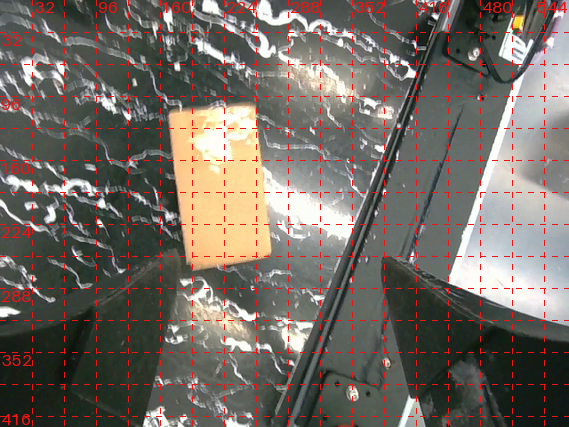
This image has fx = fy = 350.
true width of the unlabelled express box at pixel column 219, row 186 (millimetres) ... 51
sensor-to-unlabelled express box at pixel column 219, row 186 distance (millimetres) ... 204
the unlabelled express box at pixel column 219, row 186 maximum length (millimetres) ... 94
